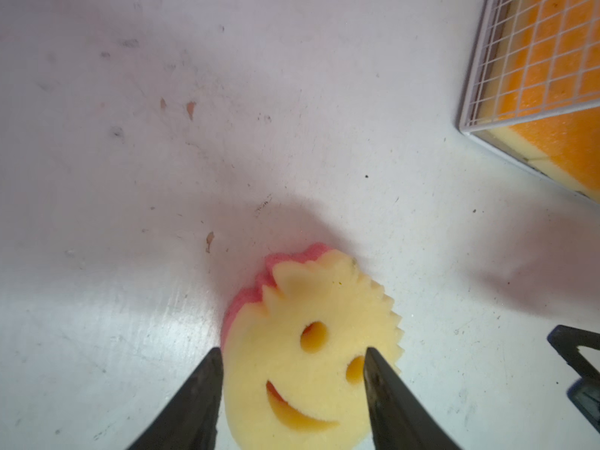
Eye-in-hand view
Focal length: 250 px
Operator: Work out whether pixel (37, 196) or pixel (400, 73) is the more distant one.
Robot: pixel (400, 73)
Operator: Give me the range from the camera to pixel (380, 278). Round it.
Robot: 18 centimetres
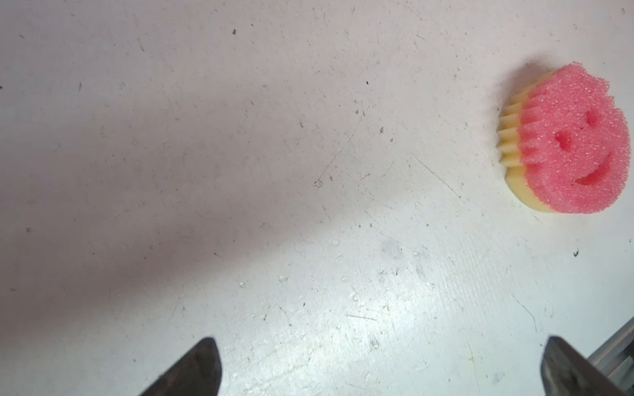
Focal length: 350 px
Operator: Work out whether pixel (24, 377) or pixel (496, 48) is the more distant one.
Robot: pixel (496, 48)
Operator: Give me the range from the camera to pixel (625, 345). Round it.
Robot: 27 centimetres
